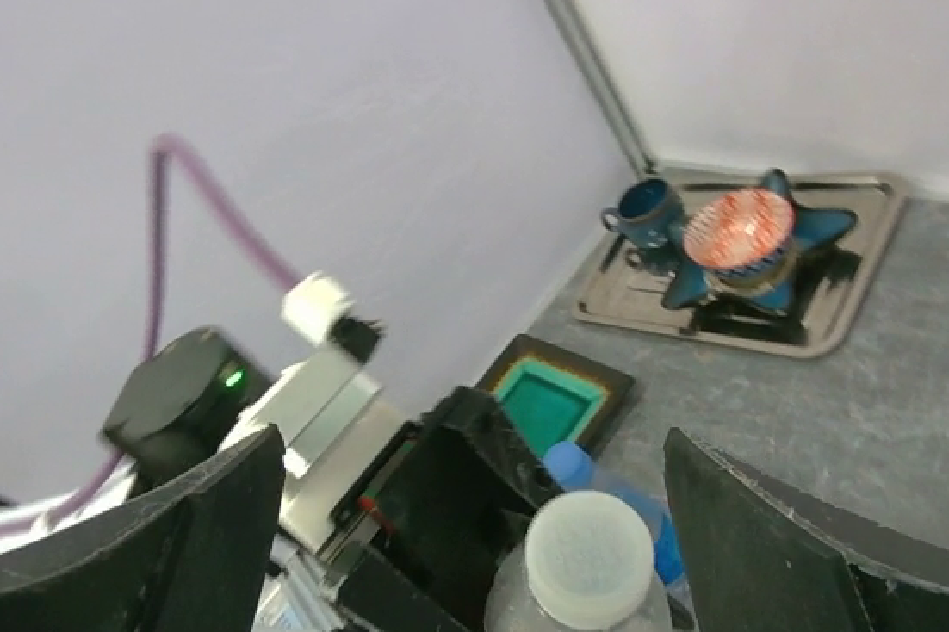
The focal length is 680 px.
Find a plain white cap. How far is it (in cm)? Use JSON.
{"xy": [586, 545], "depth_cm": 17.4}
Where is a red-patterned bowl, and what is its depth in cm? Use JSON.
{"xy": [739, 236], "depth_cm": 75.5}
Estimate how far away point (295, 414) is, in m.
0.204
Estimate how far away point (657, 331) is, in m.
0.802
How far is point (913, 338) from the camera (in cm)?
62.8
